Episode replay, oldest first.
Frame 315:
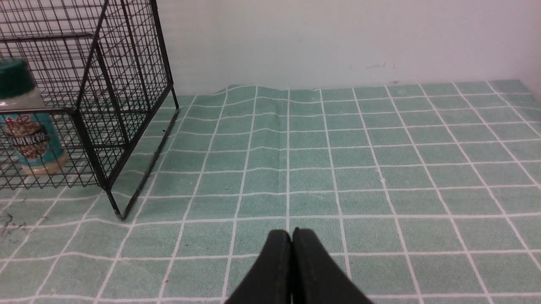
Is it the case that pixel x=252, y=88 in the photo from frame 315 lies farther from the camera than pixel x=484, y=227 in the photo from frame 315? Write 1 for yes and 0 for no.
1

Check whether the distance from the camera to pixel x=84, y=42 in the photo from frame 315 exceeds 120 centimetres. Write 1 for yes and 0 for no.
0

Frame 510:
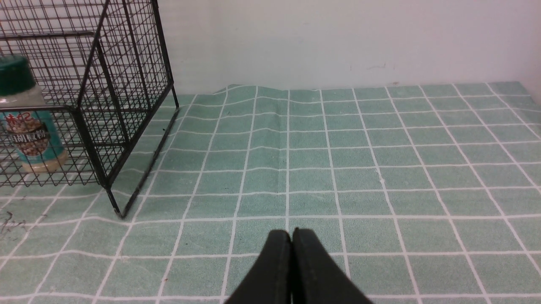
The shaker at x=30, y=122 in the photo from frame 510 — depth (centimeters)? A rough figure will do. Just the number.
34

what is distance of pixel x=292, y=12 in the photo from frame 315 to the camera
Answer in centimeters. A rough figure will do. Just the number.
52

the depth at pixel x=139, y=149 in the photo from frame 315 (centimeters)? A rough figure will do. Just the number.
47

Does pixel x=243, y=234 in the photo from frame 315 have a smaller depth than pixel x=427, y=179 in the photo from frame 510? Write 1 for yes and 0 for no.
1

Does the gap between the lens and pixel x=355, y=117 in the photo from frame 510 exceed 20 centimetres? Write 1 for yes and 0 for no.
1

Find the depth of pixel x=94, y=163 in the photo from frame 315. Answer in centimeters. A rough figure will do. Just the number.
32

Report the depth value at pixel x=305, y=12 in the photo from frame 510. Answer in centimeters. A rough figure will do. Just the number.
52

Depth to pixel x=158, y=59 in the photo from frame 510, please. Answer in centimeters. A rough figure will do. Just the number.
51

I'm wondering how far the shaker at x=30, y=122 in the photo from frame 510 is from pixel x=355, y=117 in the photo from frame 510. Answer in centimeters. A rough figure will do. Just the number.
36

